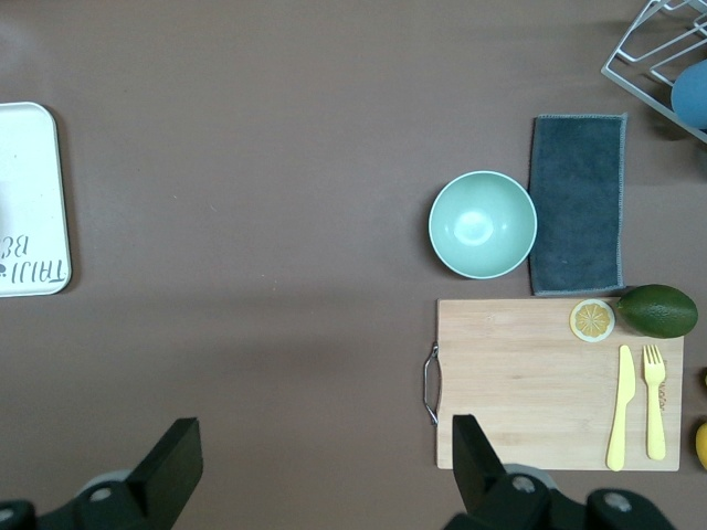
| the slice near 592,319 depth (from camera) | 570 millimetres |
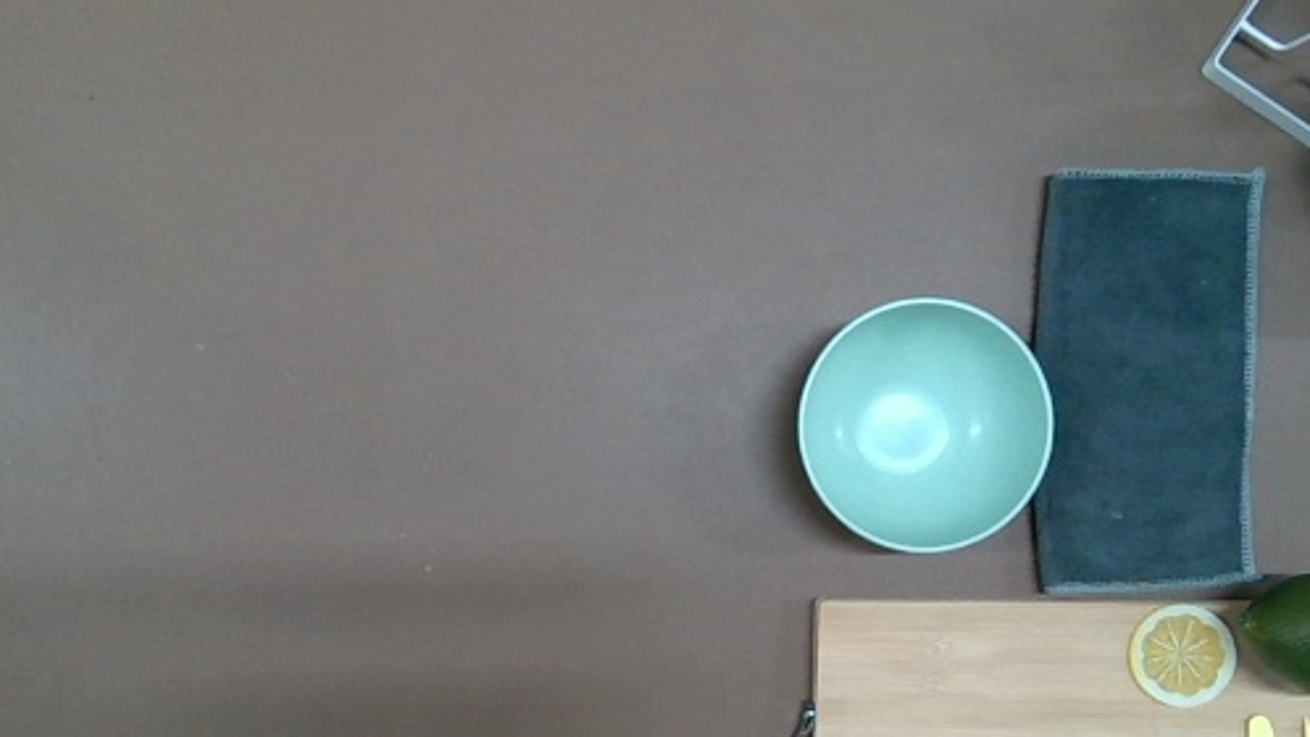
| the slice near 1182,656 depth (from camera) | 571 millimetres |
